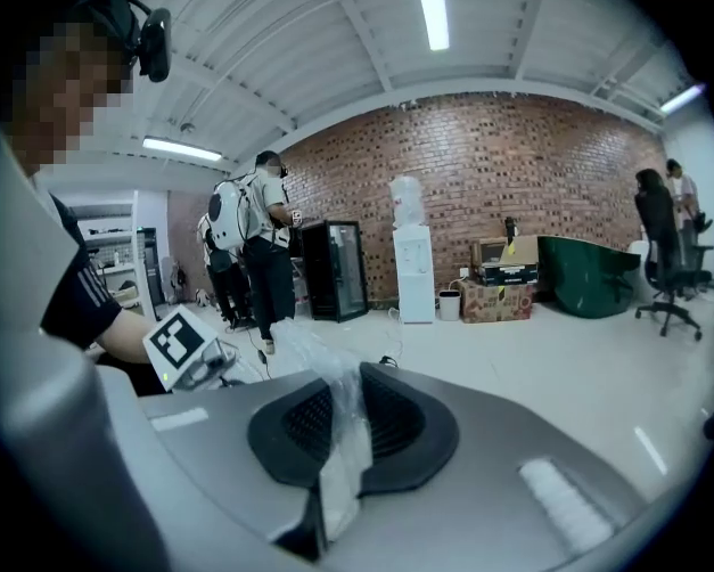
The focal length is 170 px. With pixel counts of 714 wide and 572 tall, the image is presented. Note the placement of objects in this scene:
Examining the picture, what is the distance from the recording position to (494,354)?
851mm

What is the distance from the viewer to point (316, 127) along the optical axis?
1784mm

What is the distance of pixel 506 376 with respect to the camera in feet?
2.170

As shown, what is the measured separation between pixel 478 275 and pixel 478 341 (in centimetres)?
71.2

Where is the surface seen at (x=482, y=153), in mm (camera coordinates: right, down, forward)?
(1316, -1379, 1263)

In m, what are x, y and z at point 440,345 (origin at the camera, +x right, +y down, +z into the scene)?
(0.580, 0.422, 1.101)

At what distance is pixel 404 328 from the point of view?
1.450 m

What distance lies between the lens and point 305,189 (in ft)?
6.858

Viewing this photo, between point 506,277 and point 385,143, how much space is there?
1.871 metres

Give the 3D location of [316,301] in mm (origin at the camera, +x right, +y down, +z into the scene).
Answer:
(-469, 177, 1928)

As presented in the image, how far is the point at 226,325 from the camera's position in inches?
80.45

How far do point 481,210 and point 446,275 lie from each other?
770mm

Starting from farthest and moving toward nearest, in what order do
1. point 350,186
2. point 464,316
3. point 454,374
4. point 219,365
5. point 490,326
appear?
point 350,186 → point 464,316 → point 490,326 → point 454,374 → point 219,365

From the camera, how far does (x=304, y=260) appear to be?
6.146 feet

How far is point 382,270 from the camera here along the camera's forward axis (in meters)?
1.965

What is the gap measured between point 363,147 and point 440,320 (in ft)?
6.872

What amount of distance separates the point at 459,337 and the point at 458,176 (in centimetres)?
157.2

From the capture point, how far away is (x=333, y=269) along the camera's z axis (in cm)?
174.7

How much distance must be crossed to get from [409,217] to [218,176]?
148.30 inches

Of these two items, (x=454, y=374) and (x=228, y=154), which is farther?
(x=228, y=154)

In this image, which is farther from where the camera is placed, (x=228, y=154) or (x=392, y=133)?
(x=228, y=154)

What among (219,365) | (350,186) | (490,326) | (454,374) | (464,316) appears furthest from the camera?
(350,186)

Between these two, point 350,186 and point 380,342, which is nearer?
point 380,342
